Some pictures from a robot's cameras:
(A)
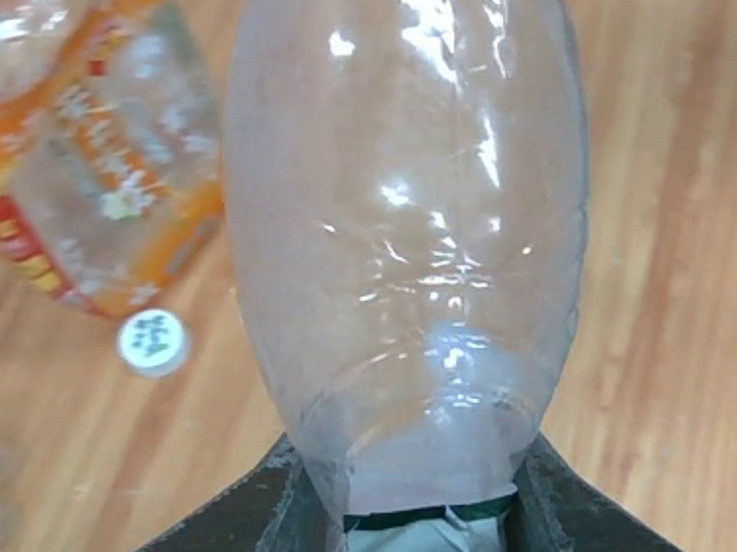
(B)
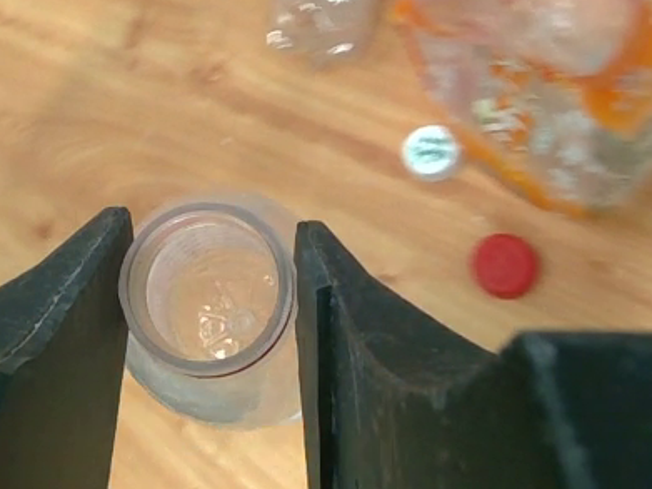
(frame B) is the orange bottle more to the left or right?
right

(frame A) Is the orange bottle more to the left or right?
left

